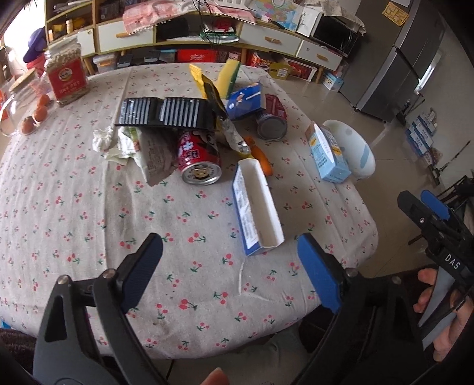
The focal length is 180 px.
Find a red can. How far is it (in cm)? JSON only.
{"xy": [198, 157], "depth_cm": 19.4}
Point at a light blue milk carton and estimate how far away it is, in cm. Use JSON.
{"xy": [327, 154], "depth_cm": 26.8}
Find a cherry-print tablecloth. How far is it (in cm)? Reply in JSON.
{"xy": [74, 213], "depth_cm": 16.7}
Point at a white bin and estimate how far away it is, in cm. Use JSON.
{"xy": [352, 148], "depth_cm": 45.9}
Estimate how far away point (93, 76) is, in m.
0.32
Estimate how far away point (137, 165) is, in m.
0.23
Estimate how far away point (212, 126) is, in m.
0.19
